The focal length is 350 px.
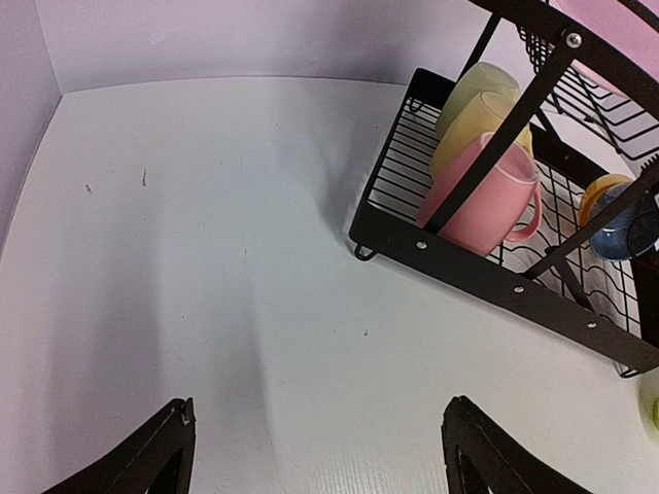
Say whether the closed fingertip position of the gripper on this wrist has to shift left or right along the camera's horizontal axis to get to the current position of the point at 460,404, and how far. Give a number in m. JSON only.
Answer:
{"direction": "right", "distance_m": 0.039}

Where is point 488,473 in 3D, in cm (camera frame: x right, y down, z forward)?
(3.9, 5.4, 6.3)

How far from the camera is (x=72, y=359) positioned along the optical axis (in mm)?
218

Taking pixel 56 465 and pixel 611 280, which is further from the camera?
pixel 611 280

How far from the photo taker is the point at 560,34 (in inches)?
4.73

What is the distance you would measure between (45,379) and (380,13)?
0.581 meters

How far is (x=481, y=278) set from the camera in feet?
0.889

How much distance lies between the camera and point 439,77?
0.419 metres

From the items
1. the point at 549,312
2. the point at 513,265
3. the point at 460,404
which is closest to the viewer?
the point at 460,404

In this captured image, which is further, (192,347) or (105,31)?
(105,31)

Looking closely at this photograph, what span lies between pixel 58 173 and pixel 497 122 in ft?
1.470

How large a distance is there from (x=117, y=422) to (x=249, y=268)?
0.545ft

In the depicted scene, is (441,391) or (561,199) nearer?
(441,391)

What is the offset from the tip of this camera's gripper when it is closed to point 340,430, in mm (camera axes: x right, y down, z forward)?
(15, 87, 139)

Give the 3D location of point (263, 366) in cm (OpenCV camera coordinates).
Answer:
(-4.3, 9.4, 24.9)

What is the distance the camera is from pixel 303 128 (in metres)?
0.403

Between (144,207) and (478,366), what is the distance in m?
0.341

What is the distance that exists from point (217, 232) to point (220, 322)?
0.280 feet

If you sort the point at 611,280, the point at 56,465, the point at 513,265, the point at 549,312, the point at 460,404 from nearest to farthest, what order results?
the point at 460,404 → the point at 56,465 → the point at 549,312 → the point at 513,265 → the point at 611,280

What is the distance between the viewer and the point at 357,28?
0.447m

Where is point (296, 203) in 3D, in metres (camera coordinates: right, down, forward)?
(-0.023, -0.037, 0.339)

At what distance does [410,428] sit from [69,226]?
1.150 feet

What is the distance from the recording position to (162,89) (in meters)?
0.407

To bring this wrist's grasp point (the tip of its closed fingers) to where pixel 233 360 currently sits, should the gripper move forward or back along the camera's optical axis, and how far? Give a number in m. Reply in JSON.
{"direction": "forward", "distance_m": 0.154}

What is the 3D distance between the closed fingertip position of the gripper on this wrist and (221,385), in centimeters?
16.8

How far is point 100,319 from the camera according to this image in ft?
0.789

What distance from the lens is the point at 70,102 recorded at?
0.370m
